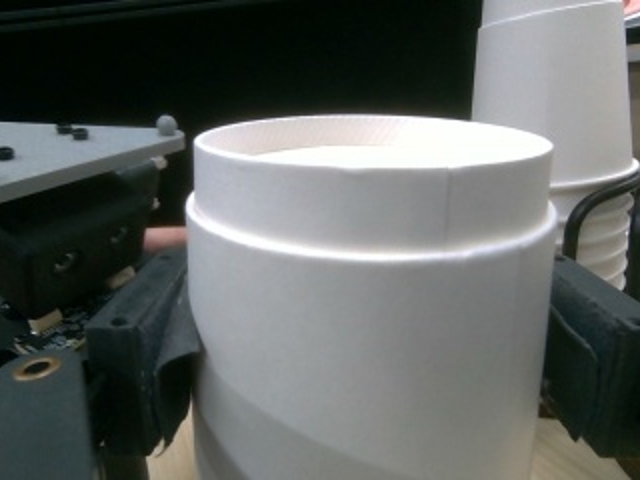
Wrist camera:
Query: If I'm looking through this camera, how far away is the spot at (293, 143)? [centimetres] A rough figure will do.
Result: 9 cm.
Query: Check which of the spot at (81, 193) and the spot at (361, 433) is farther from the camera.
Result: The spot at (81, 193).
Query: I'd like to know how much farther the spot at (411, 59) is than the spot at (57, 333) from where the camera is. [centimetres] A rough figure will do.
Result: 125 cm.
Query: Need depth of the spot at (283, 71) from the camera. [centimetres] A rough figure will do.
Result: 119 cm.
Query: Tell me the distance from the viewpoint to the spot at (509, 307). [centimetres] A rough figure will do.
Result: 6 cm.
